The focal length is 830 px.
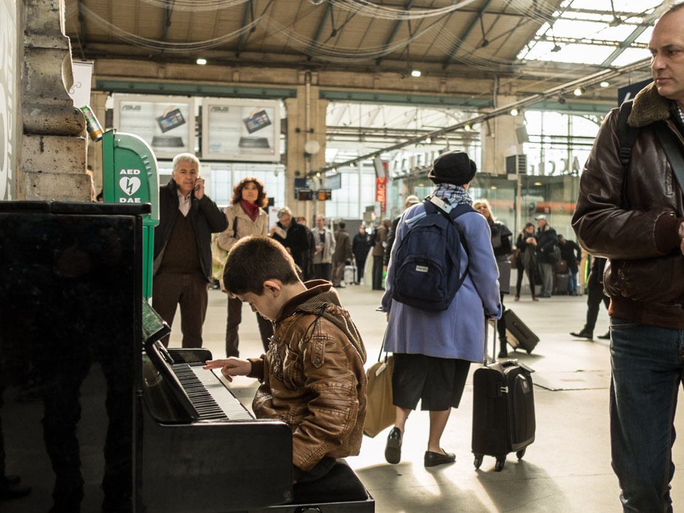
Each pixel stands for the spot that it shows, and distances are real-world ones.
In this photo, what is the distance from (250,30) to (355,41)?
284 cm

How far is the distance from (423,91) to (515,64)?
111 inches

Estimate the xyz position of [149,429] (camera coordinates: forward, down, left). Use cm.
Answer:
(186, 38, 43)

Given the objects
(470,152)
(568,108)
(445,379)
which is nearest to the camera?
(445,379)

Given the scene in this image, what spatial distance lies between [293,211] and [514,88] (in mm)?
7878

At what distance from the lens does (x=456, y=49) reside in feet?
77.2

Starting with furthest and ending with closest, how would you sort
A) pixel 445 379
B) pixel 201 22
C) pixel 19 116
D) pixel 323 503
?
pixel 201 22
pixel 445 379
pixel 19 116
pixel 323 503

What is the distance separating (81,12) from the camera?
1978 cm

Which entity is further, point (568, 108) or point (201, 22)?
point (568, 108)

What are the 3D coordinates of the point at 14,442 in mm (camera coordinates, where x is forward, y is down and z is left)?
(1801, 396, 696)

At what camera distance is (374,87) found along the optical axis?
970 inches

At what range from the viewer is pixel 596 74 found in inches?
630

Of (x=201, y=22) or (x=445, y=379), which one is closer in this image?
(x=445, y=379)

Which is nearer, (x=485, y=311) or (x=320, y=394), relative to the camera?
(x=320, y=394)

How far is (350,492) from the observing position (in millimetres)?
2231

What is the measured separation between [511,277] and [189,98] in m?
9.10

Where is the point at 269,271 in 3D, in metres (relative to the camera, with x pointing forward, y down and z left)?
(2.44, 0.04, 0.21)

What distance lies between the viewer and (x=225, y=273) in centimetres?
247

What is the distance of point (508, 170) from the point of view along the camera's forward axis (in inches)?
797

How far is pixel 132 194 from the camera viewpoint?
4.70 m

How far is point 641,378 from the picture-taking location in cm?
229

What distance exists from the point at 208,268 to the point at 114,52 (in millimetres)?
18279

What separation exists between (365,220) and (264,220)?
21.8m
